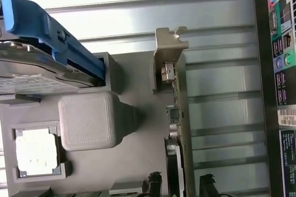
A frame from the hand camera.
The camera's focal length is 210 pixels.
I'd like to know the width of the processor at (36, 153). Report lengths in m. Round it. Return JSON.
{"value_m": 0.04}

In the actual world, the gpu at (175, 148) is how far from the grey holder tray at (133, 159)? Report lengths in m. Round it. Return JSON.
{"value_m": 0.09}

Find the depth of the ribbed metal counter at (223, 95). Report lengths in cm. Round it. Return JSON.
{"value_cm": 25}

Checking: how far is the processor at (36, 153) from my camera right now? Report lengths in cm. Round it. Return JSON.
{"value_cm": 22}

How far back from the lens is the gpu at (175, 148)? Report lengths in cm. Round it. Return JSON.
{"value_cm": 17}

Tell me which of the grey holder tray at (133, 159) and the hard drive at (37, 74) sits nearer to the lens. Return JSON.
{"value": "hard drive"}

